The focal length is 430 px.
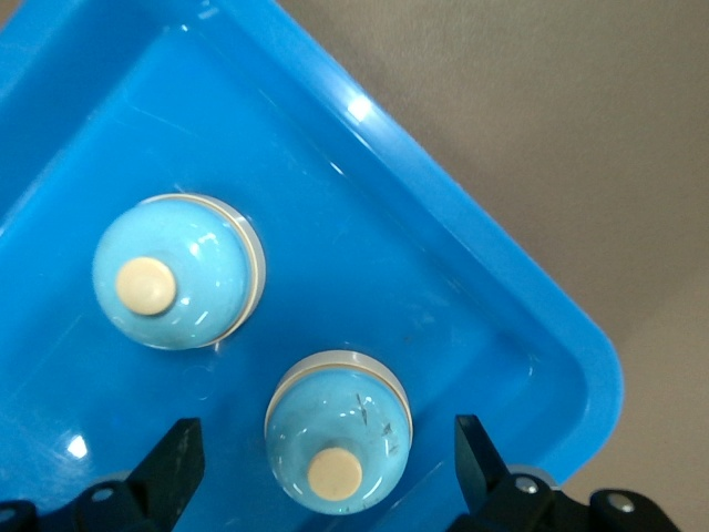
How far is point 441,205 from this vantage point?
15.4 centimetres

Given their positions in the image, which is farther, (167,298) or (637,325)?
(637,325)

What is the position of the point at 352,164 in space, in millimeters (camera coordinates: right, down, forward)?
(-2, -41, 171)

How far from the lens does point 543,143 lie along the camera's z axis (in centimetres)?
18.2

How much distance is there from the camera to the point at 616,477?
20.3 centimetres

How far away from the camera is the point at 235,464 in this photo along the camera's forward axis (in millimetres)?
200

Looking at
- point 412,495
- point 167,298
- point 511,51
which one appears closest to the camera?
point 167,298

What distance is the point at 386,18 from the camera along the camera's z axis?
0.575ft

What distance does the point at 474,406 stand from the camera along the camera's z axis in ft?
0.641

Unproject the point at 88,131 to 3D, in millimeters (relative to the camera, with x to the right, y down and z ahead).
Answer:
(-113, -57, 178)

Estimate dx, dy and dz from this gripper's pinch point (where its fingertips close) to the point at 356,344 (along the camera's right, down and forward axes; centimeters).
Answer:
(1.0, -2.6, 2.8)

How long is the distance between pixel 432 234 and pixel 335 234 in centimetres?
4.3

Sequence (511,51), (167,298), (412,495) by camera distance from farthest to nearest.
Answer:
(412,495) > (511,51) > (167,298)

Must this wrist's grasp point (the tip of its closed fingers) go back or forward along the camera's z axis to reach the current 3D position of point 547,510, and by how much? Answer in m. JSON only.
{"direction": "back", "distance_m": 0.068}

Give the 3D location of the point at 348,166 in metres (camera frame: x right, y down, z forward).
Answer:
(-0.004, -0.041, 0.176)

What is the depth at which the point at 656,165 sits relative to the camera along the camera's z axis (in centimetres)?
18.3

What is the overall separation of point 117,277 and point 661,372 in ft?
0.761

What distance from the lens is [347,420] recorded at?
0.524 ft

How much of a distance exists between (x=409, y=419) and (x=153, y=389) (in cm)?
11.7

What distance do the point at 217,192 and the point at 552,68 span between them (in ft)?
0.494

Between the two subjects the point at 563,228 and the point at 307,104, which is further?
the point at 563,228

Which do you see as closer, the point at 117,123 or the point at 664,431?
the point at 117,123

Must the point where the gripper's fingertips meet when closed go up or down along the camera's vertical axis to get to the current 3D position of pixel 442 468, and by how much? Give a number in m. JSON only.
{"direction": "down", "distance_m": 0.033}

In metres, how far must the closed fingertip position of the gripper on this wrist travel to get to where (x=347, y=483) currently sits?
0.022

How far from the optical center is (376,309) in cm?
19.0

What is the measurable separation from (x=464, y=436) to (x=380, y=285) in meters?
0.075

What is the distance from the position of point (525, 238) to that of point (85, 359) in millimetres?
205
